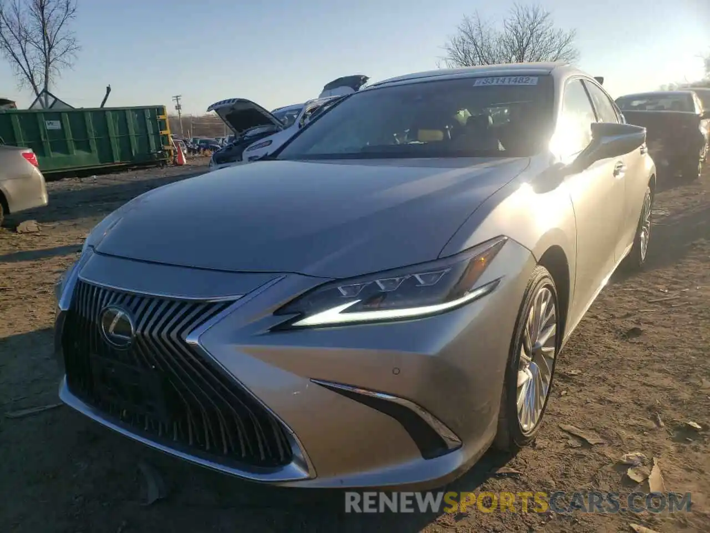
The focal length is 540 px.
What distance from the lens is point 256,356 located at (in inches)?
59.7

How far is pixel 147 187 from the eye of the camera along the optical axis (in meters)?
12.0

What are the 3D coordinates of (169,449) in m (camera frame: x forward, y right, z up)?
(1.72, -0.59, -0.58)

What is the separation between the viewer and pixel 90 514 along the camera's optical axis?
196cm

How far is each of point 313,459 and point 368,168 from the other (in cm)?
140

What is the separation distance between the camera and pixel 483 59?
26.5 metres

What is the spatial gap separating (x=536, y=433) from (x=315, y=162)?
1.67 meters

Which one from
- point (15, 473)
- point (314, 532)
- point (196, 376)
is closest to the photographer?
point (196, 376)

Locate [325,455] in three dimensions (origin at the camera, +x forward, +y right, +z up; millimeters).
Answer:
(1562, -84, -545)

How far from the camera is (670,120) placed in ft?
29.7

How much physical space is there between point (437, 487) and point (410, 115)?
2087 millimetres

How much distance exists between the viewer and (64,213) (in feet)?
29.1

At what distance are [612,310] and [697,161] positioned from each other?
7755 mm

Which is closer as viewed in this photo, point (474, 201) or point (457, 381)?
point (457, 381)

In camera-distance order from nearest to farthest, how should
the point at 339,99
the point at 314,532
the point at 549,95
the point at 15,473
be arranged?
the point at 314,532 → the point at 15,473 → the point at 549,95 → the point at 339,99

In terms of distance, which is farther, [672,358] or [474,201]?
[672,358]

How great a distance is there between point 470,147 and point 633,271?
9.13 ft

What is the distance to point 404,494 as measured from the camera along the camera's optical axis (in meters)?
1.84

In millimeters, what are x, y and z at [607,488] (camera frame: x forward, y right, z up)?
(2029, 945, -831)

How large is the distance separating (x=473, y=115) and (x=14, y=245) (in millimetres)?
6018

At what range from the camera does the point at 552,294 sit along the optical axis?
2.27 metres

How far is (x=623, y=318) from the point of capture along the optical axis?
12.1 ft

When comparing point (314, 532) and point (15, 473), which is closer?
point (314, 532)
